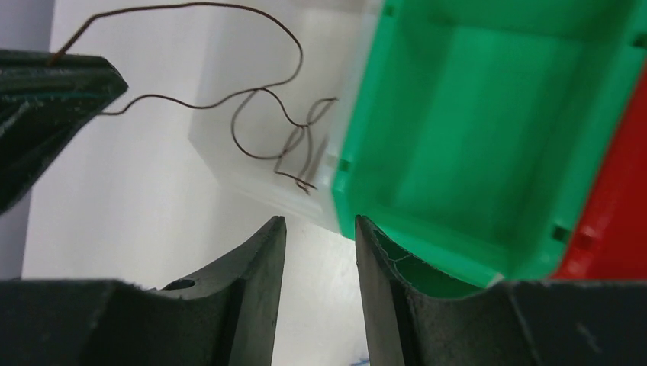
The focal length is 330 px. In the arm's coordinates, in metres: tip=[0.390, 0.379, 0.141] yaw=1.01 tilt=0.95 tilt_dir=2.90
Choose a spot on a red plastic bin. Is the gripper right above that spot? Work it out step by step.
Red plastic bin: at (605, 255)
Where the gripper would land: (380, 204)
Gap right in the image ≈ 0.119 m
Gap up in the image ≈ -0.017 m
Image right, in the arm's axes = (cos(yaw), sin(yaw)) = (cos(1.01), sin(1.01)) = (0.532, 0.847)
Image up, in the arm's axes = (-sin(yaw), cos(yaw)) = (-0.847, 0.532)
Move = gap right × image right + gap up × image up = 0.119 × (0.532, 0.847) + (-0.017) × (-0.847, 0.532) = (0.078, 0.092) m
Target = tip + move = (0.390, 0.379) + (0.078, 0.092) = (0.468, 0.471) m
Length of the move = √(0.078² + 0.092²) = 0.121 m
Lined up (within 0.02 m)? 0.121 ≥ 0.02, so no
